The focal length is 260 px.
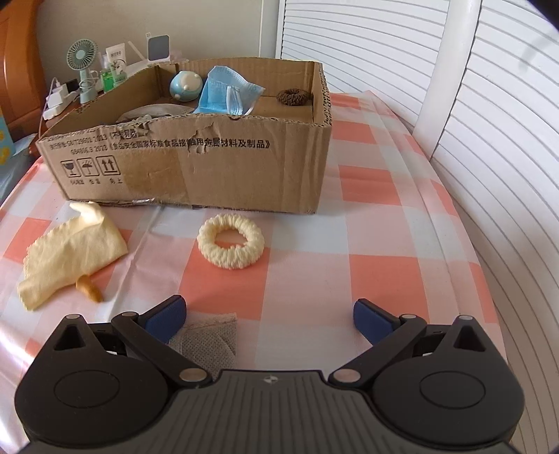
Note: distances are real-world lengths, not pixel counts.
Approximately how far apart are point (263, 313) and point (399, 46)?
18.78 inches

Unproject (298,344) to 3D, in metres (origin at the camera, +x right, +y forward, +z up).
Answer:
(0.014, 0.137, -0.059)

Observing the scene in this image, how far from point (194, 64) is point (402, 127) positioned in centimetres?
32.1

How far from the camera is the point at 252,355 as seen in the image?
132 mm

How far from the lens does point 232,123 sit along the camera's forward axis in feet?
0.455

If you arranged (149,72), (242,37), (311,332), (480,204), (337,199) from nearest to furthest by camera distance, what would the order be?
1. (311,332)
2. (337,199)
3. (480,204)
4. (149,72)
5. (242,37)

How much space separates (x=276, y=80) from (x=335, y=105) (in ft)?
0.322

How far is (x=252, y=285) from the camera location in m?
0.162

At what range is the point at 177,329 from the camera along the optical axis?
12.7cm

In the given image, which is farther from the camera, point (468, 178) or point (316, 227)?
point (468, 178)

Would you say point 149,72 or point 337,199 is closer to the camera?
point 337,199

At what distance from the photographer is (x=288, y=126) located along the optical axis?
13.8 cm

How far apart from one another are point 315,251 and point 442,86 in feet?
0.981

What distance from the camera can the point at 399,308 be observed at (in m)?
0.150

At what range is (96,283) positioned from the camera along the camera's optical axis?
152 mm

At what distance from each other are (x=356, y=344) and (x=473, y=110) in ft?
1.016

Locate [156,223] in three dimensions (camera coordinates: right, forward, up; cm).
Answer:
(-9.1, 19.0, 1.2)

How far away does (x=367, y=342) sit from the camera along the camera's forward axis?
0.448ft

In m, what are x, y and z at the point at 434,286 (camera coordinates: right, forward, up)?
(0.116, 0.160, -0.035)

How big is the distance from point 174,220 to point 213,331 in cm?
9.6

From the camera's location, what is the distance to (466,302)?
151mm

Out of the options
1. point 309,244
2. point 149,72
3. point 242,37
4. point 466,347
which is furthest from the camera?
point 242,37

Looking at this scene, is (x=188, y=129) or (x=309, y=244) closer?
(x=188, y=129)
